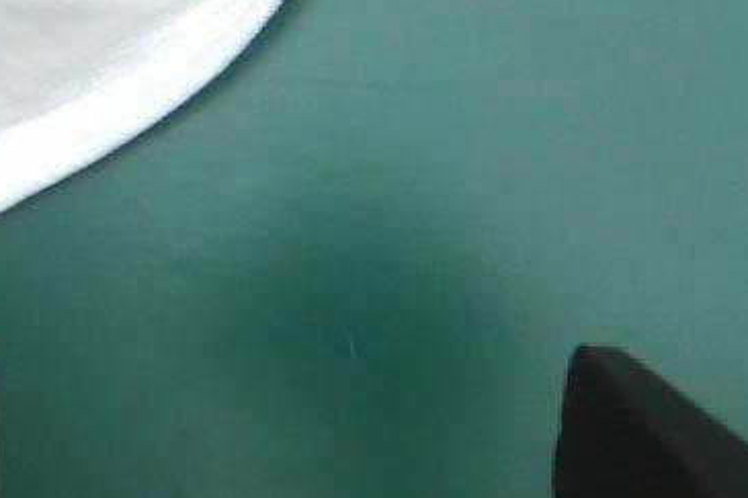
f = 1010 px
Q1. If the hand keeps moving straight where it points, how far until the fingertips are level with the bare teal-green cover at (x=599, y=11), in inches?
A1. About 5.6 inches, forward only.

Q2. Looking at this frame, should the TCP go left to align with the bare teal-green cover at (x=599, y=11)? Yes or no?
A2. No.

